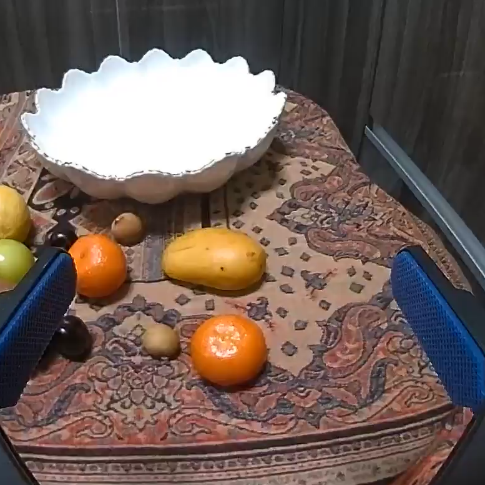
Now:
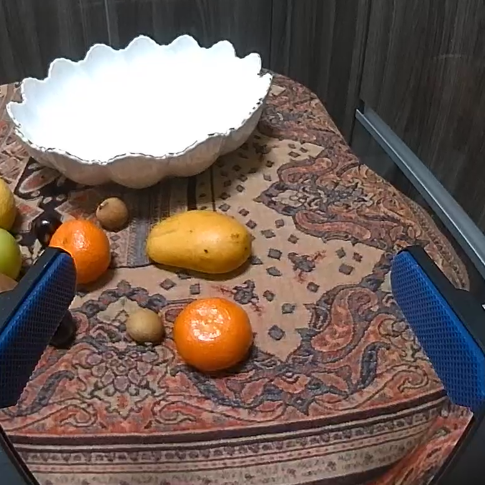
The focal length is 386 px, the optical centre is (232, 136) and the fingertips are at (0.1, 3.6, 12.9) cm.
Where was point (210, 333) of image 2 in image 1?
[227, 349]
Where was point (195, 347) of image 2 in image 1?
[210, 362]
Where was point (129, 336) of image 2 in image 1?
[145, 350]
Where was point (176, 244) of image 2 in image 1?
[192, 261]
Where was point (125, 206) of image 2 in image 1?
[140, 221]
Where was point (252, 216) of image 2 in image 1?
[265, 234]
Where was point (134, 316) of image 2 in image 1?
[150, 330]
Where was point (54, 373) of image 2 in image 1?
[70, 385]
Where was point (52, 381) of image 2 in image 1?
[68, 392]
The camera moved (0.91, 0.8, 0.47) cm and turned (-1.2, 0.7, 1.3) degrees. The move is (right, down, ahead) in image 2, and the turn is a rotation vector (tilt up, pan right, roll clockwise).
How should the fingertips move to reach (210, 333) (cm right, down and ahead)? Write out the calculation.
In image 1: (227, 349)
Lens distortion: too large to triangulate
Depth ≈ 19.1 cm
Right of the camera ≈ -1.2 cm
Down from the camera ≈ 10.7 cm
Offset = (right, down, depth) − fingertips = (-1.2, 10.7, 19.1) − (0.1, 3.6, 12.9) = (-1.3, 7.1, 6.2) cm
Between the fingers? no
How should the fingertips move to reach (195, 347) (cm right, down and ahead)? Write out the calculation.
In image 1: (210, 362)
Lens distortion: too large to triangulate
Depth ≈ 18.7 cm
Right of the camera ≈ -2.1 cm
Down from the camera ≈ 11.5 cm
Offset = (right, down, depth) − fingertips = (-2.1, 11.5, 18.7) − (0.1, 3.6, 12.9) = (-2.2, 7.9, 5.8) cm
Between the fingers? no
